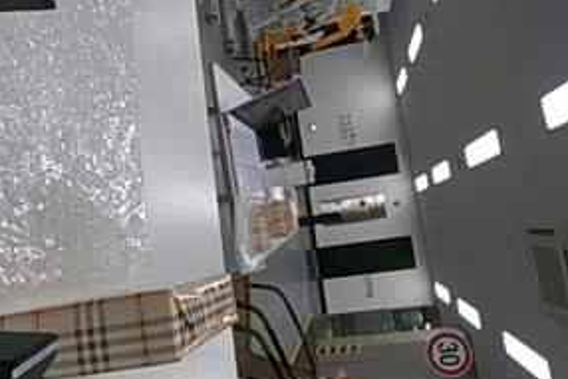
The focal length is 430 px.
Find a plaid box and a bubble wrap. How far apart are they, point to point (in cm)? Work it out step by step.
Plaid box: pixel (130, 332), depth ≈ 18.5 cm
Bubble wrap: pixel (26, 207), depth ≈ 23.8 cm
Gap in the image plane ≈ 8.9 cm
Depth gap = 23.8 − 18.5 = 5.3 cm
Total distance = √(gap in the image plane² + depth gap²) = √(8.9² + 5.3²) = 10.4 cm
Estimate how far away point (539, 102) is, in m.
3.664
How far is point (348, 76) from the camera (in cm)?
1066.1
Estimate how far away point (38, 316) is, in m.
0.197
